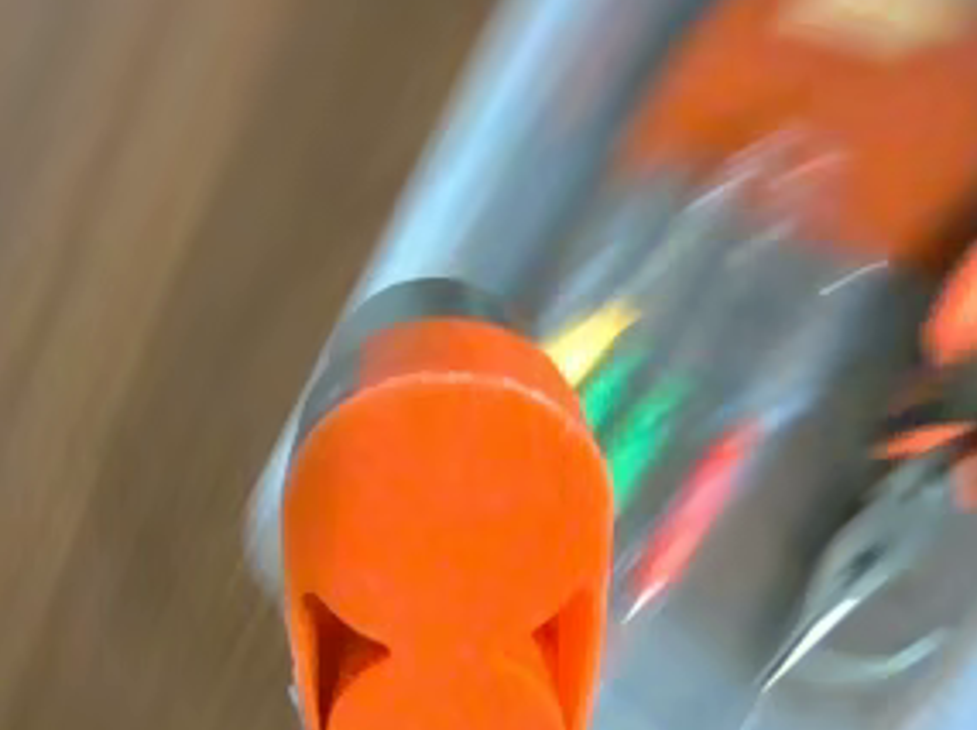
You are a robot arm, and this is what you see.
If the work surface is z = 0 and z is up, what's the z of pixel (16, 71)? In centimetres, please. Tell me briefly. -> Its height is 0.0 cm.
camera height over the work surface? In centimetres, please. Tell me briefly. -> The camera is at 33.0 cm.
